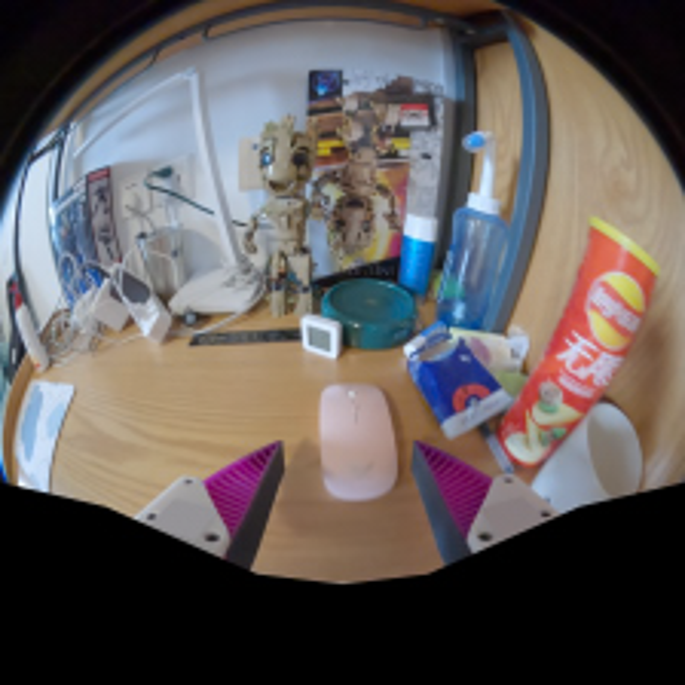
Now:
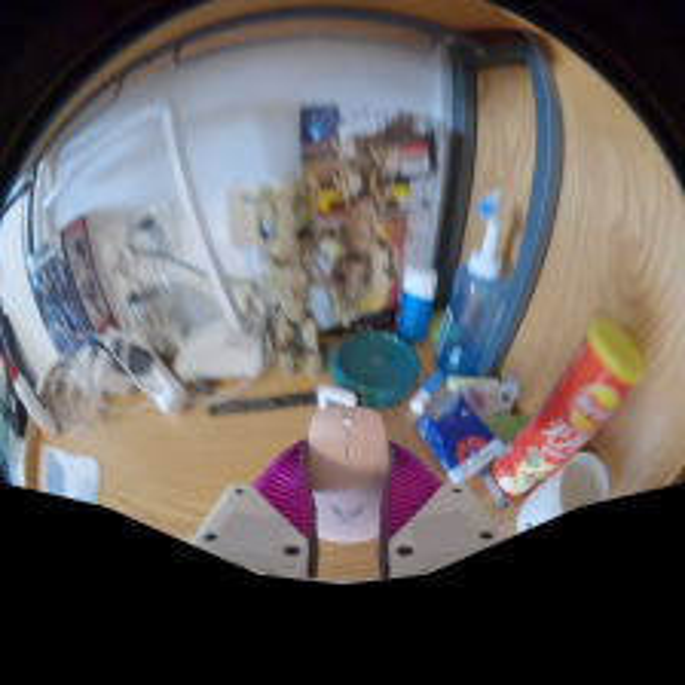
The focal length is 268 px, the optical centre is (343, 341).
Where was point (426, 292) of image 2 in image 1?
[427, 235]
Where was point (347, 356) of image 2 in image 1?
[339, 293]
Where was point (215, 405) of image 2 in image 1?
[198, 335]
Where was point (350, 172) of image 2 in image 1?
[352, 122]
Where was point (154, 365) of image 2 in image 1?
[150, 298]
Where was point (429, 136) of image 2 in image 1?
[427, 96]
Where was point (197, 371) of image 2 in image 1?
[189, 305]
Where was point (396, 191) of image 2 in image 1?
[396, 141]
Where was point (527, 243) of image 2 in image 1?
[523, 179]
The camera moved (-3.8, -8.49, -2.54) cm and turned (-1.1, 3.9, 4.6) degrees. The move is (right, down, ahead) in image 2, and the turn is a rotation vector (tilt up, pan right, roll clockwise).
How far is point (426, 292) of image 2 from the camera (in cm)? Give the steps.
Match in image 1: (427, 235)
Lens distortion: too large to triangulate
Depth by eye ≈ 35.4 cm
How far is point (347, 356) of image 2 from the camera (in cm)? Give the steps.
Match in image 1: (339, 293)
Lens distortion: small
Without the rotation = (339, 293) rotated by (1.1, -3.9, -4.6) degrees = (317, 289)
Parallax in y = 289 − 356 = -67 px
Pixels from centre = 289 − 341 = -52 px
Depth = (focal length × move down − pixels from centre × move ahead) ÷ parallax = (268 × (-8.49) − (-52) × (-2.54)) ÷ (-67) = (-2275.32 − 132.08) ÷ (-67) = -2407.4 ÷ (-67) = 35.9 cm
